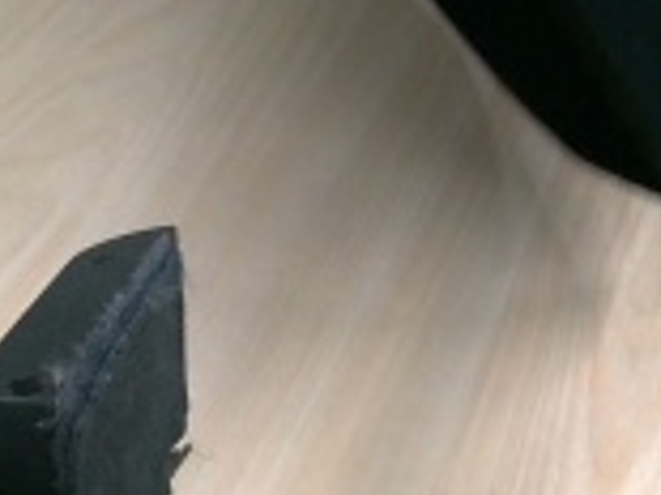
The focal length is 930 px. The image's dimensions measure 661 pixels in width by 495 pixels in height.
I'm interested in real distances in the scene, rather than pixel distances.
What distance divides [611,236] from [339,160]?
8.3 cm

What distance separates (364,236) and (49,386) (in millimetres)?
186

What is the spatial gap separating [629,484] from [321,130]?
136 mm

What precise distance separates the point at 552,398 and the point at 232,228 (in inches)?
3.85

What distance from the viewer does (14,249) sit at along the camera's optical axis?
25.1 centimetres

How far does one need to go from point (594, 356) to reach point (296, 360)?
0.077 metres

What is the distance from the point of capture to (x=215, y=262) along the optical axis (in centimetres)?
25.1

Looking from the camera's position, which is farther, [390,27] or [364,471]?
[390,27]

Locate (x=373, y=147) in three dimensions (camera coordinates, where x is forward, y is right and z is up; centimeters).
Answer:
(28.1, 1.3, 3.0)

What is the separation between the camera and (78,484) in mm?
79

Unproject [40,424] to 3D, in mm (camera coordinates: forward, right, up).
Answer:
(75, -23, -14)

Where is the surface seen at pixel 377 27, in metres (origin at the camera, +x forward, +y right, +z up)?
(0.316, 0.016, 0.075)

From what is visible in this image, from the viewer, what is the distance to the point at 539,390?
9.07 inches

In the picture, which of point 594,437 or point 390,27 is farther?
point 390,27

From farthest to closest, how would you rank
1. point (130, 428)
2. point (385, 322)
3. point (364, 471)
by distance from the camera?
point (385, 322)
point (364, 471)
point (130, 428)

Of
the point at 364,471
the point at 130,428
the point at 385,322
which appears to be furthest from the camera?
the point at 385,322

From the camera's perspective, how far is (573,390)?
0.757ft

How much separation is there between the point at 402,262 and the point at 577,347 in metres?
0.052

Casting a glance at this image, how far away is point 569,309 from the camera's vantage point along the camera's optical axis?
0.246 meters

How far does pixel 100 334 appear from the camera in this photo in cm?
8.6

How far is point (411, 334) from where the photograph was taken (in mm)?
239

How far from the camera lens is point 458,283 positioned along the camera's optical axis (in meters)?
0.250

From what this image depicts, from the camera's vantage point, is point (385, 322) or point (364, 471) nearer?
point (364, 471)
